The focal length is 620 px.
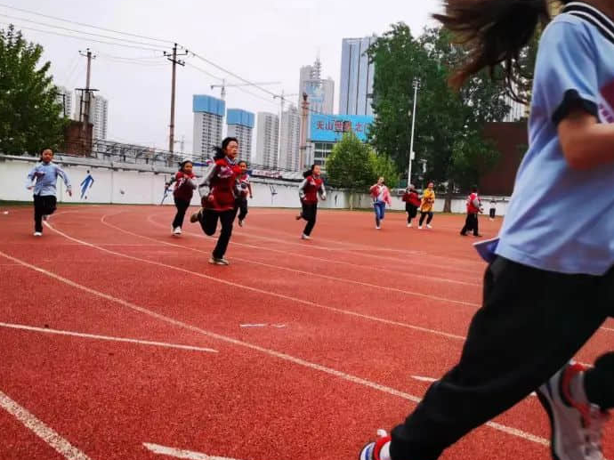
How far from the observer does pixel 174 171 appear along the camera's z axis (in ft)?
153

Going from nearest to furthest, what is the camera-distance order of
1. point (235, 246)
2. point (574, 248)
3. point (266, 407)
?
point (574, 248) < point (266, 407) < point (235, 246)

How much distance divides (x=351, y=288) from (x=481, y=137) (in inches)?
2158

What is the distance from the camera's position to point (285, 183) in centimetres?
5816

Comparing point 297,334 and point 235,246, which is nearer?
point 297,334

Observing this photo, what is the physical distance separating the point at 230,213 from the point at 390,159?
55164 millimetres

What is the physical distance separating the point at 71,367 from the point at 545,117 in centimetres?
364

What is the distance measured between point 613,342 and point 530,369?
4.78 metres

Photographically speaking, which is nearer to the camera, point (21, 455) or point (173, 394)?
point (21, 455)

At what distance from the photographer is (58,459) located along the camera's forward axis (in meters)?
2.84

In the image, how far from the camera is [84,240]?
536 inches

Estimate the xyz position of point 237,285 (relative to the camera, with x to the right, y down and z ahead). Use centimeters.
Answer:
(-92, 73, 825)

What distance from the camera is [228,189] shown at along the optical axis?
34.4ft

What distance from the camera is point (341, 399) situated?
3.84 meters

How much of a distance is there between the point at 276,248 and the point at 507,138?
52.3 metres

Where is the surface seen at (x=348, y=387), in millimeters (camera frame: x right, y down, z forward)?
(273, 1037, 4096)

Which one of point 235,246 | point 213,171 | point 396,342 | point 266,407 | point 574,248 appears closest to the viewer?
point 574,248

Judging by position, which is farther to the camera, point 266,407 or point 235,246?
point 235,246

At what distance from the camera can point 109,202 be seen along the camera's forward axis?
38927 mm

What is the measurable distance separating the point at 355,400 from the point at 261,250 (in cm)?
950

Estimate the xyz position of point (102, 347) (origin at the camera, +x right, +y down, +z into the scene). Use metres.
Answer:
(-1.58, 0.91, 4.86)

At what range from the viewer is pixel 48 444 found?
301cm

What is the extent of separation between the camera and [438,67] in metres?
60.3
